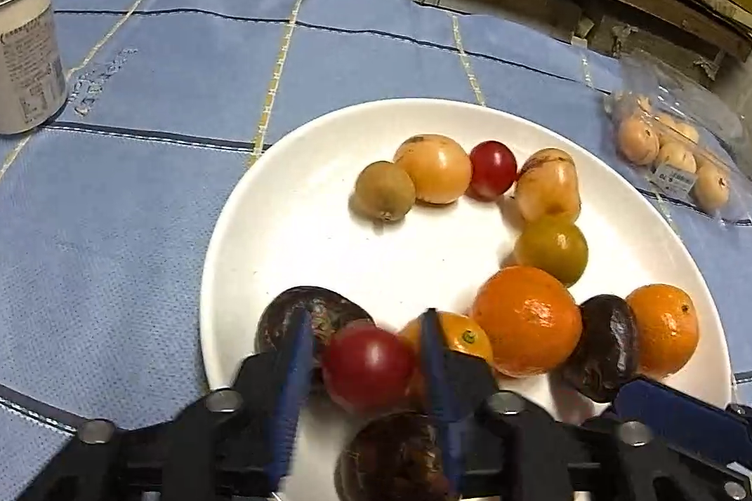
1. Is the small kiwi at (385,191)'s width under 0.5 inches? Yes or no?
No
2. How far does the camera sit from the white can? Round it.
Around 7 inches
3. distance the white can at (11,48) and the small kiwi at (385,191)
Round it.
Around 9 inches
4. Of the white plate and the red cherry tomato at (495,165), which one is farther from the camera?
The red cherry tomato
